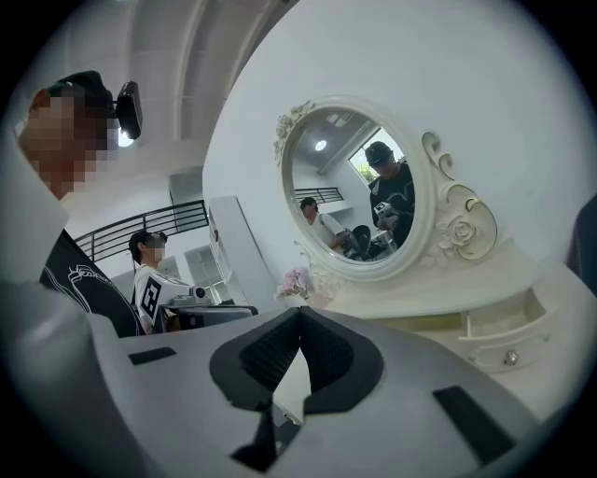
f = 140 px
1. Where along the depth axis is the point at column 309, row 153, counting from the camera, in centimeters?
Estimated at 52.3 cm.
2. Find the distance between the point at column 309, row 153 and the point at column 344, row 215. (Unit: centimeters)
Around 29.1 cm, point to point.
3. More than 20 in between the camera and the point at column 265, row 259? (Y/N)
Y
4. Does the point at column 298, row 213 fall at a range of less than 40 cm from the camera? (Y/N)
N
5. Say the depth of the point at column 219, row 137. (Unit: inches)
The point at column 219, row 137 sits about 53.1 in away.
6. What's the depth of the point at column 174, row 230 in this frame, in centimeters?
Approximately 295.8 cm.
